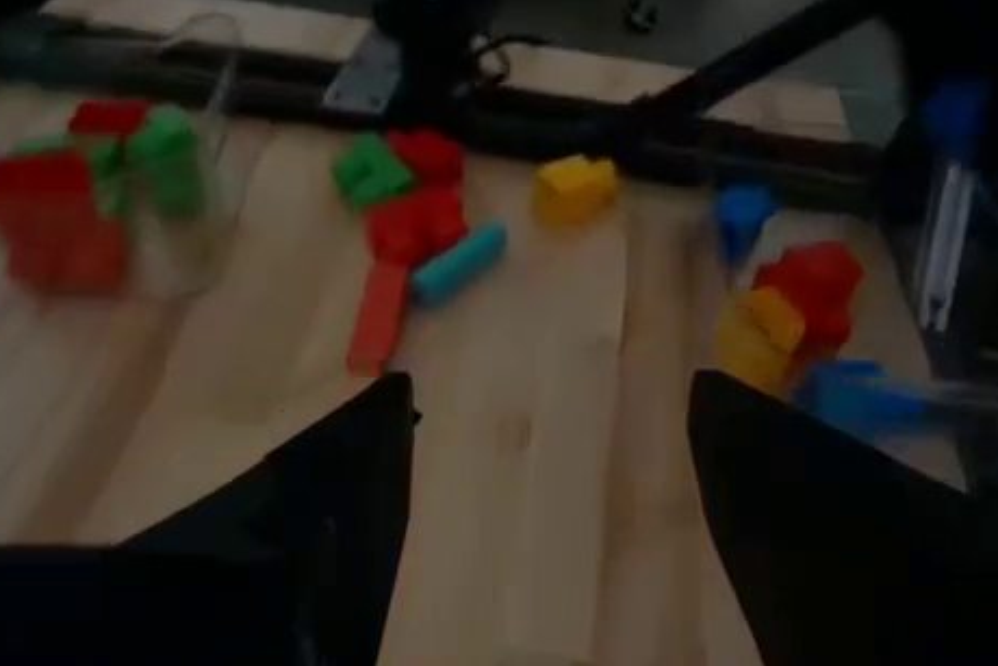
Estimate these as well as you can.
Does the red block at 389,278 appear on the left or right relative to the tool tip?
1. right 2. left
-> 2. left
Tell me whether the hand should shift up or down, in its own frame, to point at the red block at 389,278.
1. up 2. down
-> 2. down
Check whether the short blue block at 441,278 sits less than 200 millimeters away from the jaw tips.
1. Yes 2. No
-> 2. No
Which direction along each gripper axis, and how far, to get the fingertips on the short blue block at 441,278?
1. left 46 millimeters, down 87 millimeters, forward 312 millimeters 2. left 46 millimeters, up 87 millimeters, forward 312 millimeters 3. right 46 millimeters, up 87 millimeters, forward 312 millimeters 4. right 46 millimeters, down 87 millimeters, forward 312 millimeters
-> 1. left 46 millimeters, down 87 millimeters, forward 312 millimeters
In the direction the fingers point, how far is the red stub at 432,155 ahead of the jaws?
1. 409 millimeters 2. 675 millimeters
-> 1. 409 millimeters
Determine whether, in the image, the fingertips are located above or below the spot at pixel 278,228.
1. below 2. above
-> 1. below
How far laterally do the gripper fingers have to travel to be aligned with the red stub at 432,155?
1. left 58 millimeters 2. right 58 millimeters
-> 1. left 58 millimeters
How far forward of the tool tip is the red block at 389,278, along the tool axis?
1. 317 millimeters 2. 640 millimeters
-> 1. 317 millimeters
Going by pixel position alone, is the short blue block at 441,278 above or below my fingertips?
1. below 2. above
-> 2. above
